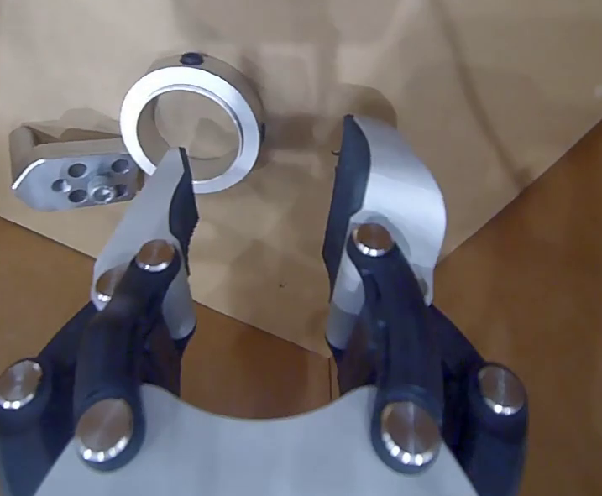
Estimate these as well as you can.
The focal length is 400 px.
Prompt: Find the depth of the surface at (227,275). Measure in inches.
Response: About 7.9in.

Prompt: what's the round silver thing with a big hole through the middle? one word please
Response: ring

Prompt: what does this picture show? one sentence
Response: a robot gripper with its two fingers apart over a sheet of brown paper, with a silver metal ring and a small metal part with holes in it on the left.

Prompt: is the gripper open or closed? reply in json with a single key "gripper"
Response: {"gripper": "open"}

